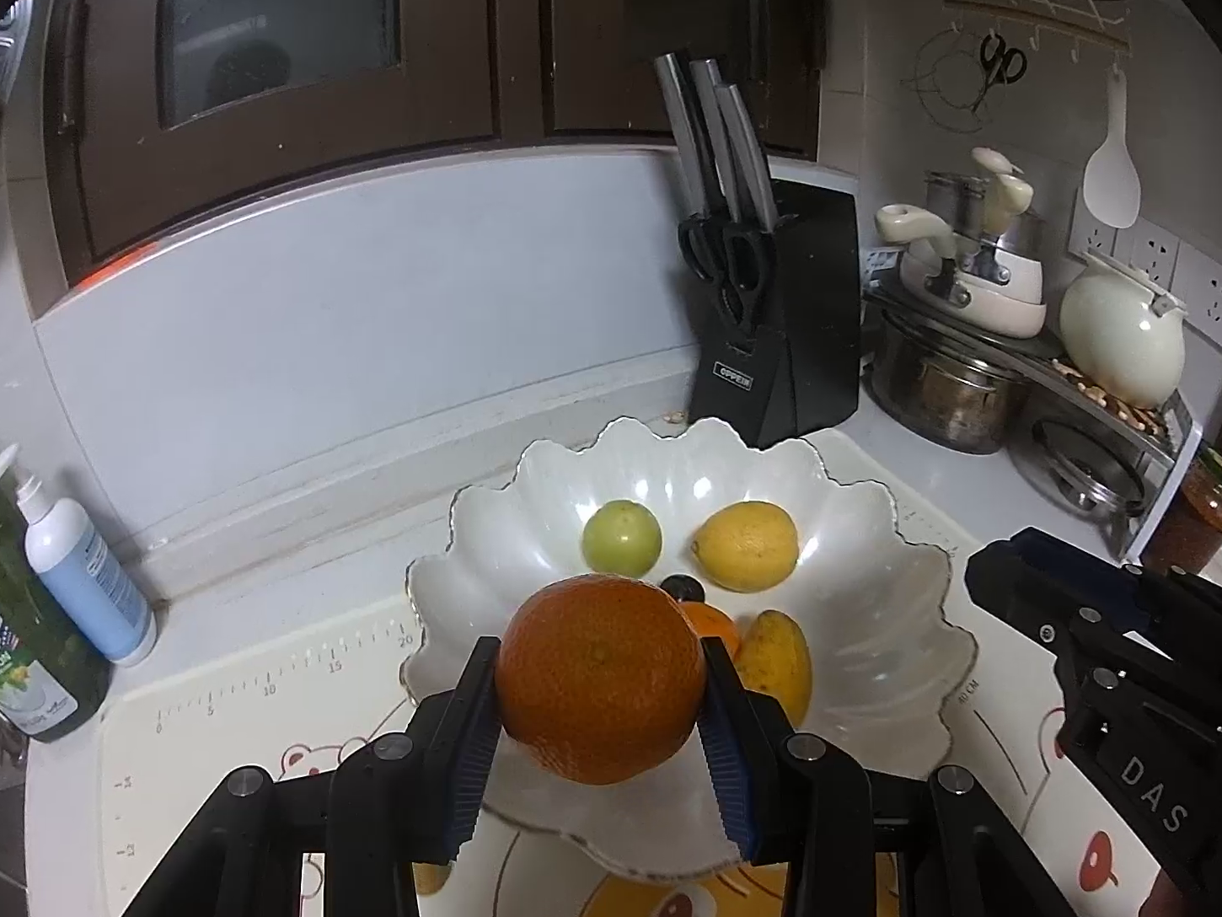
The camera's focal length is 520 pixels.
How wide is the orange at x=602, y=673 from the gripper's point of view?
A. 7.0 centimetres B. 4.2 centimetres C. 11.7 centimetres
B
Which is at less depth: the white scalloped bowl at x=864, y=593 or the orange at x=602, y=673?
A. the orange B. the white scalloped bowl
A
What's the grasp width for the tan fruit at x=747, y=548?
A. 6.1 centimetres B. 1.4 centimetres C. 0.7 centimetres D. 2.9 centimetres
A
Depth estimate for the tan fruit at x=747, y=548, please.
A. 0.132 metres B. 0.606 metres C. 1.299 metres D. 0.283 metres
D
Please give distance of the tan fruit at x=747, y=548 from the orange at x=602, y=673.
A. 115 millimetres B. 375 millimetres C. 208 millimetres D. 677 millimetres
C
